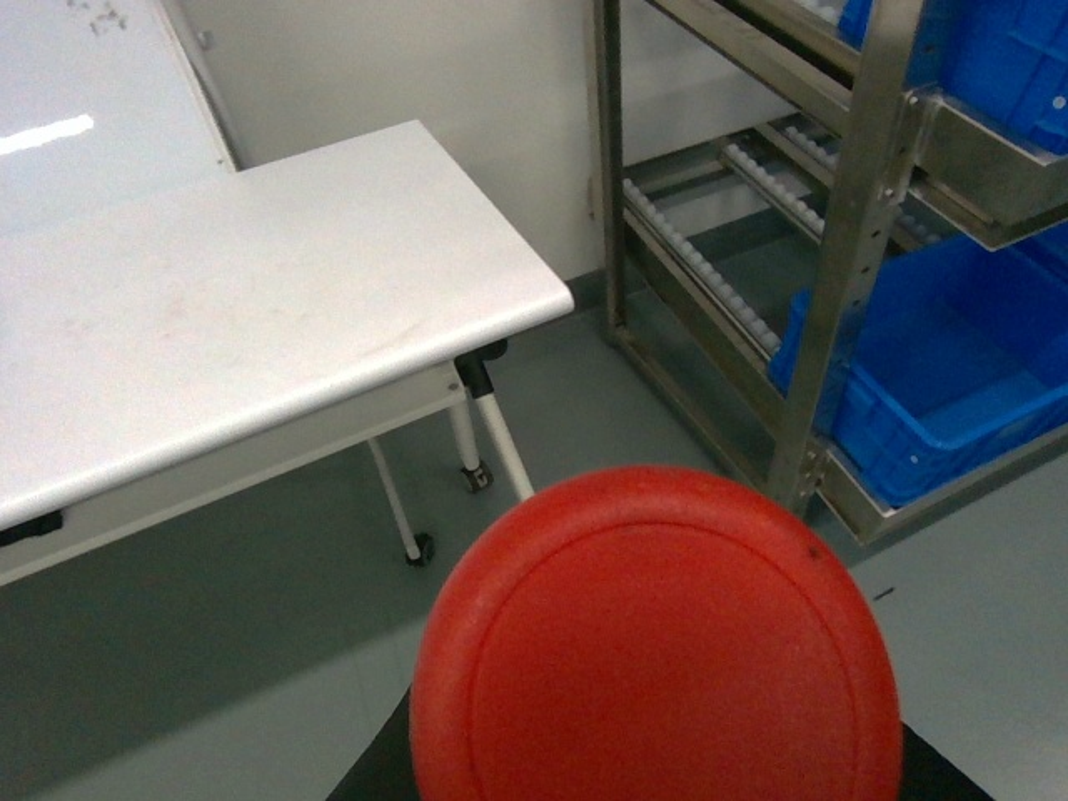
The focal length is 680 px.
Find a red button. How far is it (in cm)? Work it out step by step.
Pixel: (654, 643)
Endpoints: (424, 633), (880, 633)
Span in the image = 880 − 424 = 456 px
True span ≈ 4.9 cm
Distance from the camera = focal length × true span ÷ span in the image = 680 × 4.9 ÷ 456 = 7.3 cm
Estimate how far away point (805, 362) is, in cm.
93.7
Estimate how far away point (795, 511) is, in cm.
113.6
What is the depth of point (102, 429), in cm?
55.7
